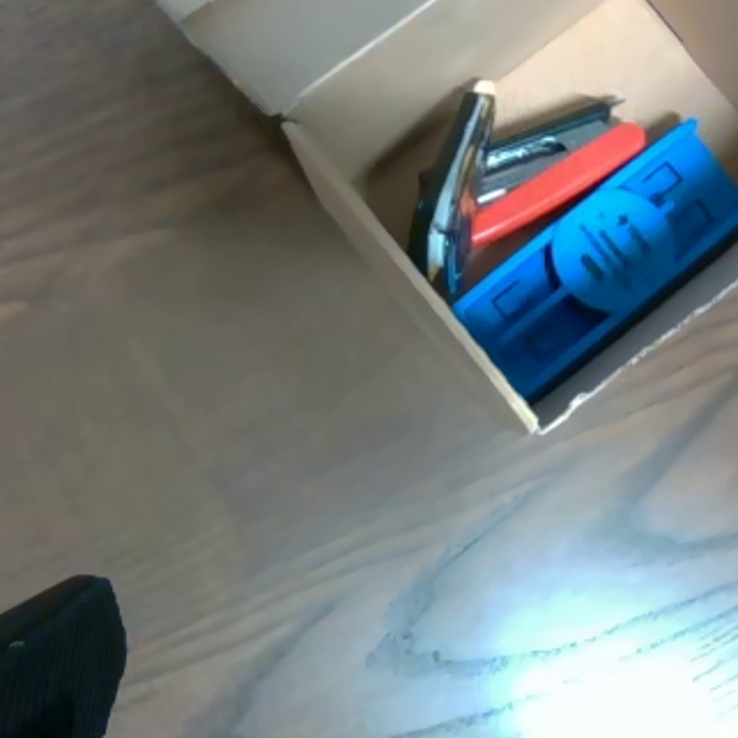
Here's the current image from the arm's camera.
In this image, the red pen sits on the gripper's right.
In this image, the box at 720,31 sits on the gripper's right.
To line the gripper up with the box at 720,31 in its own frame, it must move 57 mm up.
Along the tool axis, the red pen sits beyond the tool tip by 265 mm.
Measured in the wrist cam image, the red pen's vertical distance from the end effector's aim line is 5 mm up.
